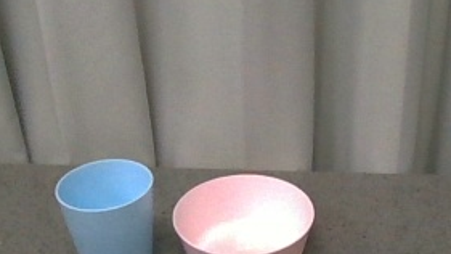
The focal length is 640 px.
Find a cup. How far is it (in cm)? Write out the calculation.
Location: (109, 253)
Edges: (66, 221), (151, 221)
Apparent span = 151 - 66 = 85 px
Physical span ~ 6.6 cm
Distance = focal length * physical span / apparent span = 640 * 6.6 / 85 = 49.7 cm
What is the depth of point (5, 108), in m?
0.68
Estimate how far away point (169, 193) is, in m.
0.66
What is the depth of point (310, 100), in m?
0.67
